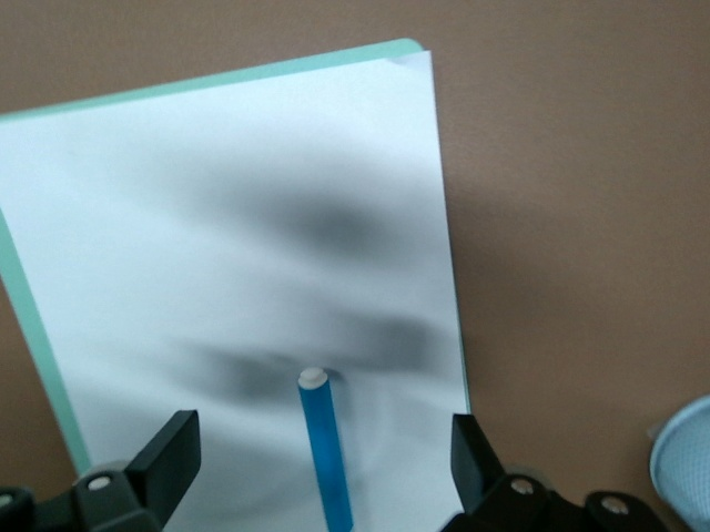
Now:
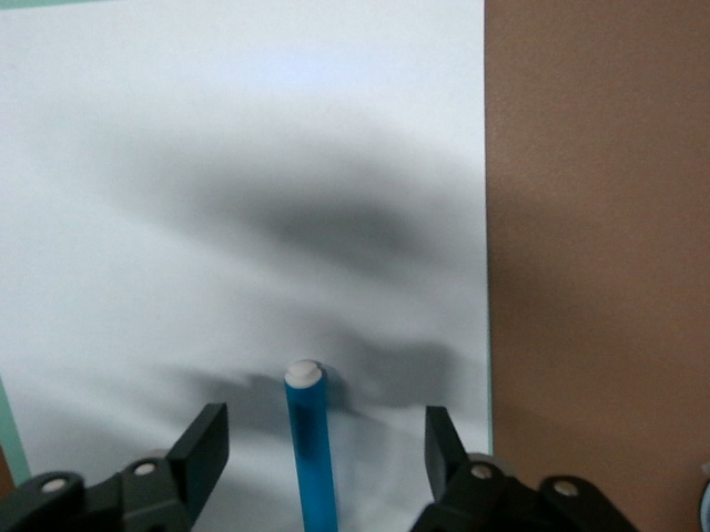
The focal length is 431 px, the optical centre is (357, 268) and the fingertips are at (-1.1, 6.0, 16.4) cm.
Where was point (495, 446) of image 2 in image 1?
[471, 405]
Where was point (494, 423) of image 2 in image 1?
[469, 386]
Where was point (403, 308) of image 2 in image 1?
[386, 293]
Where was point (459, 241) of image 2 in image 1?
[426, 233]
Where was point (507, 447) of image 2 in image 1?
[482, 406]
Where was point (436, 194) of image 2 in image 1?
[405, 197]
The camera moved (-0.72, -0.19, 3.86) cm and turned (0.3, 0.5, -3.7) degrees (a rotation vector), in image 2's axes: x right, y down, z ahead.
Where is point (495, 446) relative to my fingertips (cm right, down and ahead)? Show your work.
Match in image 1: (471, 405)
Lens distortion: small
Without the rotation = (471, 405) rotated by (-0.3, -0.5, 3.7) degrees = (458, 414)
Disparity in x = 458 − 495 = -37 px
Pixels from centre = 458 − 357 = 101 px
Depth = (focal length × move right − pixels from centre × move ahead) / disparity = (431 × (-0.72) − 101 × 3.86) / (-37) = (-310.32 − 389.86) / (-37) = -700.18 / (-37) = 18.9 cm
Right of the camera = (x − centre x) × depth / focal length = (495 − 357) × 18.9 / 431 = 6.1 cm
Down from the camera = (y − centre y) × depth / focal length = (446 − 268) × 18.9 / 431 = 7.8 cm
Offset = (right, down, depth) − fingertips = (6.1, 7.8, 18.9) − (-1.1, 6.0, 16.4) = (7.2, 1.8, 2.5) cm
Between the fingers? no
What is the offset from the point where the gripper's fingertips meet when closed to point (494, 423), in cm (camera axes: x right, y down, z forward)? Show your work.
Match in image 1: (469, 386)
Lens distortion: small
Without the rotation = (469, 386) rotated by (-0.3, -0.5, 3.7) degrees = (457, 395)
Disparity in x = 457 − 494 = -37 px
Pixels from centre = 457 − 357 = 100 px
Depth = (focal length × move right − pixels from centre × move ahead) / disparity = (431 × (-0.72) − 100 × 3.86) / (-37) = (-310.32 − 386) / (-37) = -696.32 / (-37) = 18.8 cm
Right of the camera = (x − centre x) × depth / focal length = (494 − 357) × 18.8 / 431 = 6.0 cm
Down from the camera = (y − centre y) × depth / focal length = (423 − 268) × 18.8 / 431 = 6.8 cm
Offset = (right, down, depth) − fingertips = (6.0, 6.8, 18.8) − (-1.1, 6.0, 16.4) = (7.1, 0.8, 2.4) cm
Between the fingers? no
